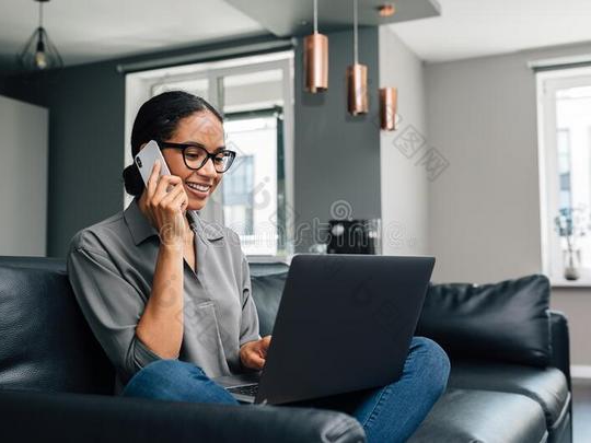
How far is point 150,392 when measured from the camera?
105cm

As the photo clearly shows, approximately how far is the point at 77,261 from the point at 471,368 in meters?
1.61

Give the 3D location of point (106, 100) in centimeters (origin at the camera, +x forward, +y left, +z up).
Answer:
(559, 158, 102)

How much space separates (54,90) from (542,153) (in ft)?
13.6

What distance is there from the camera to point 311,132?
463cm

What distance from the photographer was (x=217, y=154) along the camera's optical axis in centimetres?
147

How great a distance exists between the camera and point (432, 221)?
529 centimetres

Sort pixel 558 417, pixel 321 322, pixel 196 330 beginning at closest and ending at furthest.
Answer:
1. pixel 321 322
2. pixel 196 330
3. pixel 558 417

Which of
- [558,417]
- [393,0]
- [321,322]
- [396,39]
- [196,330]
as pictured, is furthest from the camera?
[396,39]

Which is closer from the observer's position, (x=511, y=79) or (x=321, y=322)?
(x=321, y=322)

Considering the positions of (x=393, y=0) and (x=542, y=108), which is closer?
(x=393, y=0)

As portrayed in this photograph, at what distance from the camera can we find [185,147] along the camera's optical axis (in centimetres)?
143

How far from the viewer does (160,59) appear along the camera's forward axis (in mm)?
5346

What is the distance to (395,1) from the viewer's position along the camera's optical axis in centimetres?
396

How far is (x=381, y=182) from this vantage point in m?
4.39

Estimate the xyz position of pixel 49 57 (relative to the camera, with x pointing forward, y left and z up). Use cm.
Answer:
(381, 140, 94)

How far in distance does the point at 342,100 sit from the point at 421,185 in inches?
42.3

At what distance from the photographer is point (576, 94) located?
516 centimetres

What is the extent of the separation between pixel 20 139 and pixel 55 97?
0.55 meters

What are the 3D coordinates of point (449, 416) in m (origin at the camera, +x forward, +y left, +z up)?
(1.68, -0.39, -0.49)

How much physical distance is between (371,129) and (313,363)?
11.4 feet

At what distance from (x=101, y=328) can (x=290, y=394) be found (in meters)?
0.38
